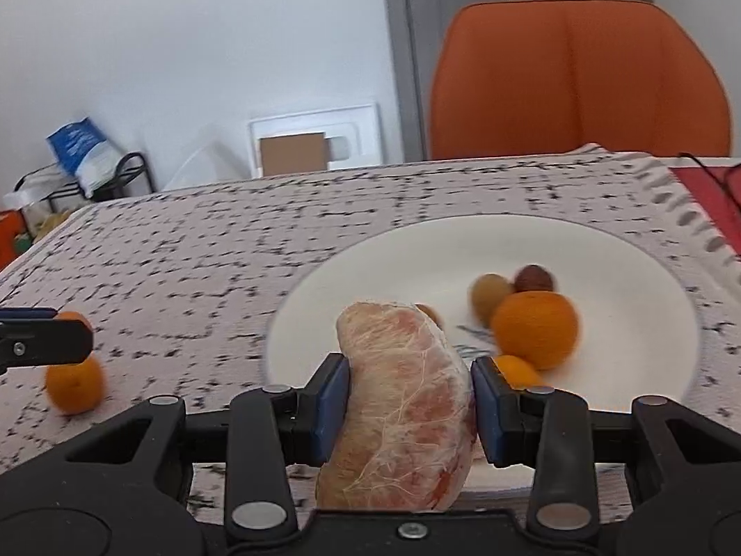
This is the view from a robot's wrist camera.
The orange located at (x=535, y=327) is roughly 4.0 cm across.
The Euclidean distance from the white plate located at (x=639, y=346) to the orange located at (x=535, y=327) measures 5.5 cm.
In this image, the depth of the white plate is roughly 23.1 cm.
